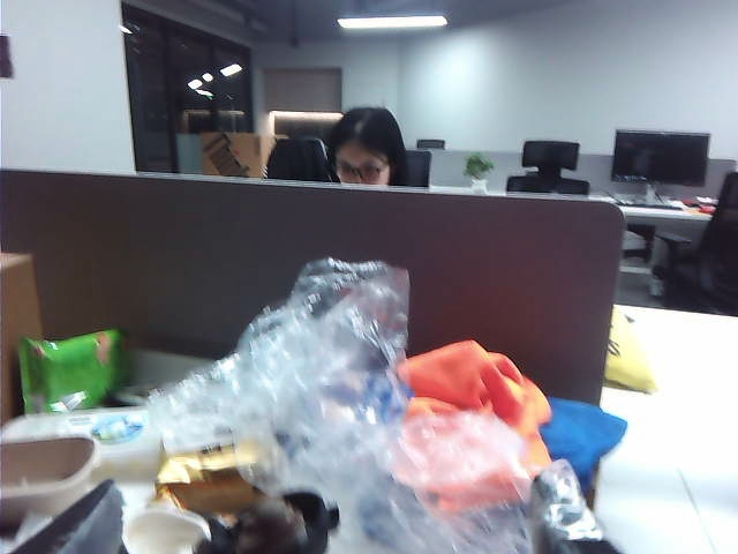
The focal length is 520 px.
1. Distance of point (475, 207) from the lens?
around 0.705 meters
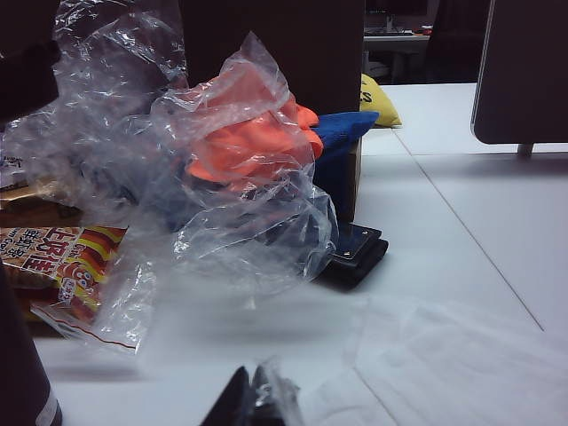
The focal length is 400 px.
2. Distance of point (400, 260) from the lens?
around 0.434 meters
